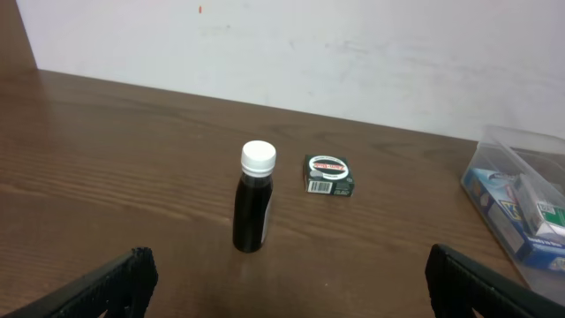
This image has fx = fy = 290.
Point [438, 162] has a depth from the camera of 51.5 centimetres.
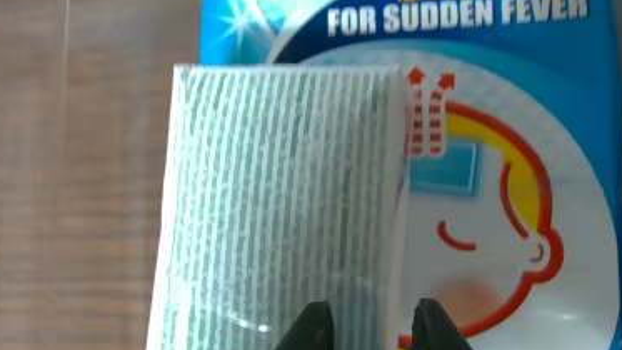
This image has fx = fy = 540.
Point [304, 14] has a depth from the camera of 13.6 centimetres.
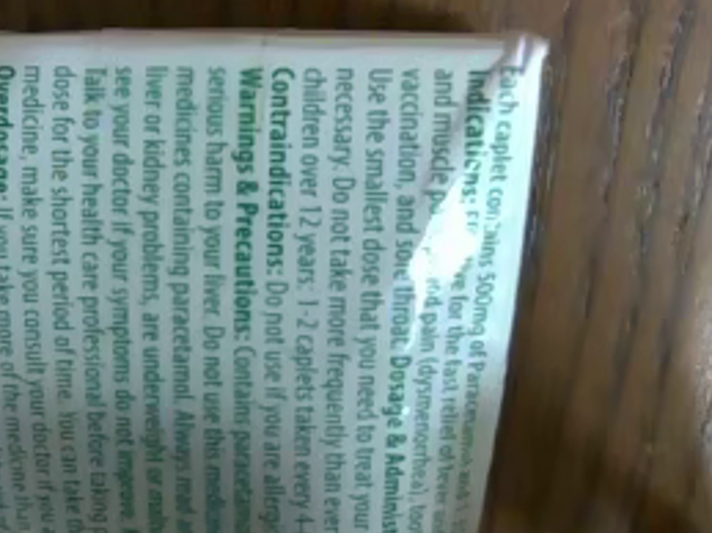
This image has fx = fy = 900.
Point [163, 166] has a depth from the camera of 6.0 centimetres.
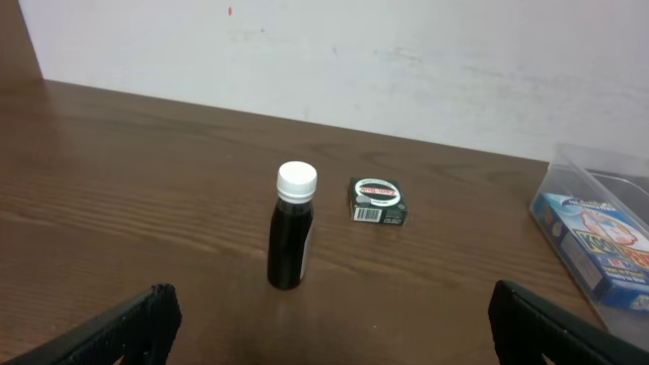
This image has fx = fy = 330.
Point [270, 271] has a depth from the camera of 28.7 centimetres.
